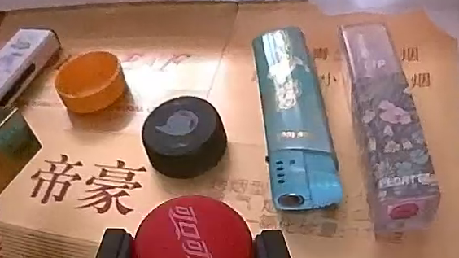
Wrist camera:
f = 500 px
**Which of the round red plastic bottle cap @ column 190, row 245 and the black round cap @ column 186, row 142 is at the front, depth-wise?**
the round red plastic bottle cap

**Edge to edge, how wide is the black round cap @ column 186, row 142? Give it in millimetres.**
28 mm

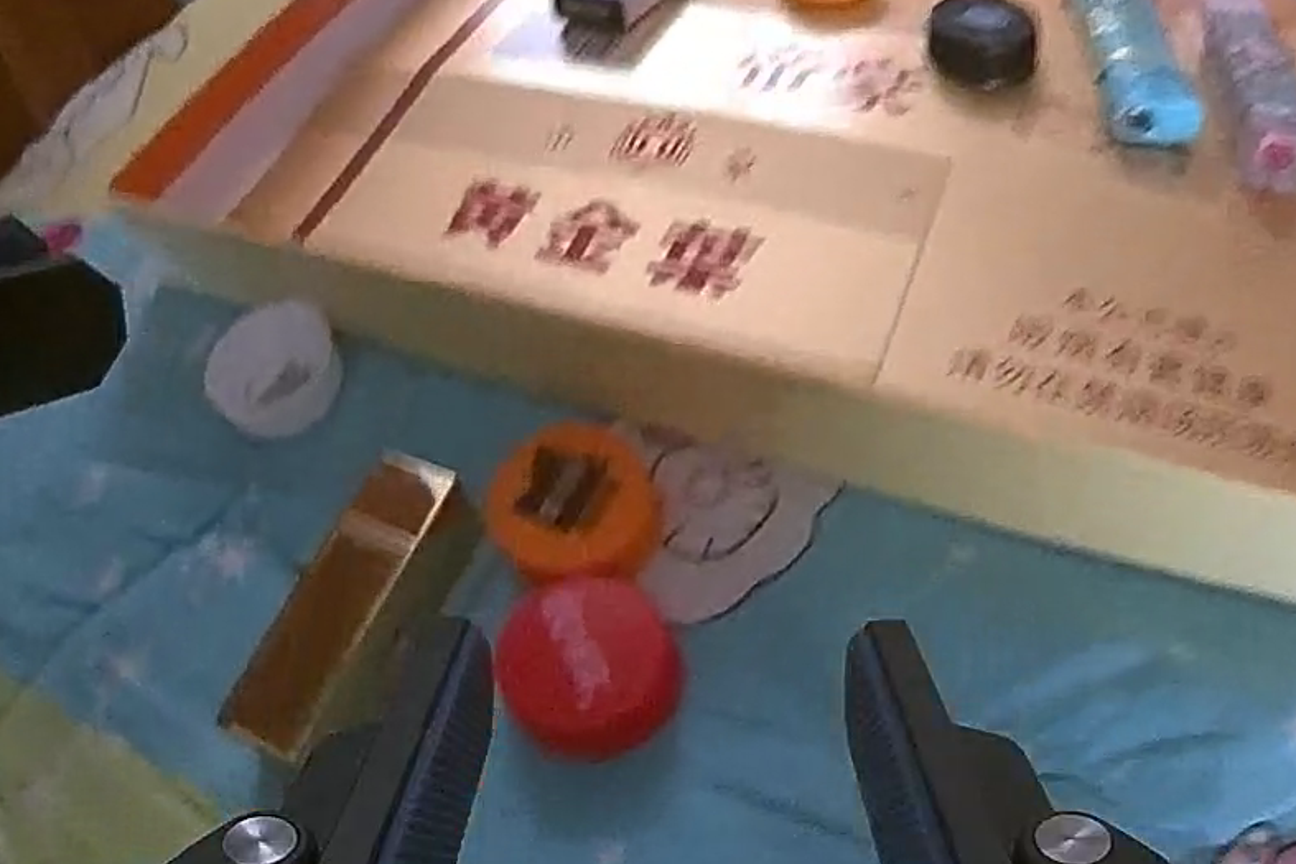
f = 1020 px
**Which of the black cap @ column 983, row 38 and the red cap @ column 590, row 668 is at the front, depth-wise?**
the red cap

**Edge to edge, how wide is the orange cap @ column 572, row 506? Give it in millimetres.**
31 mm

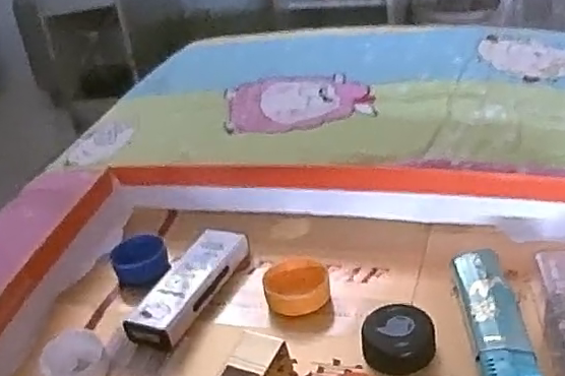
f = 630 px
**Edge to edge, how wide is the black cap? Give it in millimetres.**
29 mm

